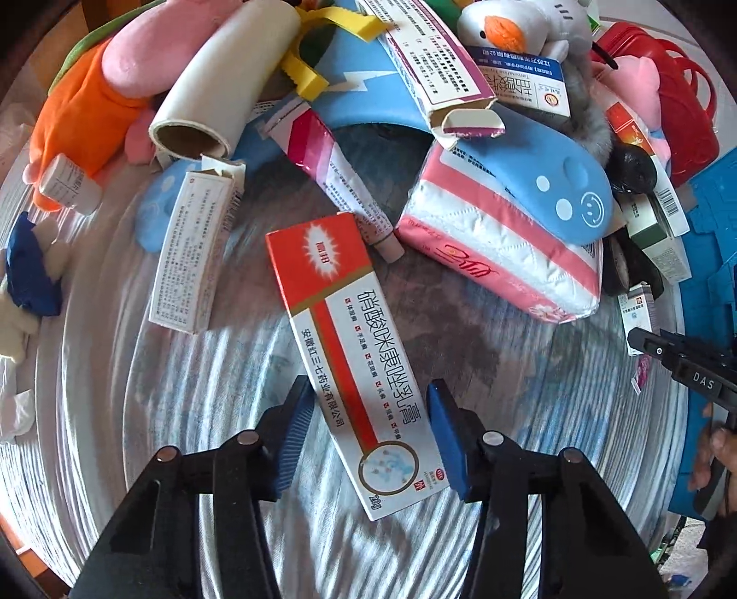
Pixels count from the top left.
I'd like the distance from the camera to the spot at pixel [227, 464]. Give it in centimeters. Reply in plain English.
Looks like 6.2 centimeters.

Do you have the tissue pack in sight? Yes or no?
yes

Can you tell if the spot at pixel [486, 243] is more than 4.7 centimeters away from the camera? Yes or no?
yes

